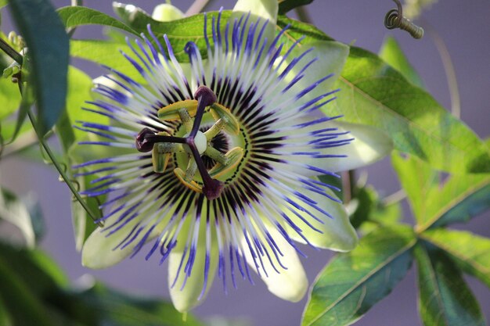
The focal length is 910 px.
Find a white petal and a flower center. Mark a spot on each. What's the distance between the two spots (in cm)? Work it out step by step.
White petal: at (347, 152), depth ≈ 22.5 cm
Flower center: at (195, 143), depth ≈ 21.5 cm
Offset in the image plane ≈ 3.7 cm
Depth offset = 22.5 - 21.5 = 1.0 cm
Distance = √(offset in the image plane² + depth offset²) = √(3.7² + 1.0²) = 3.8 cm
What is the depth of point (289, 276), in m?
0.23
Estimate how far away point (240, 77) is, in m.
0.22
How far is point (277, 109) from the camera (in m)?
0.22
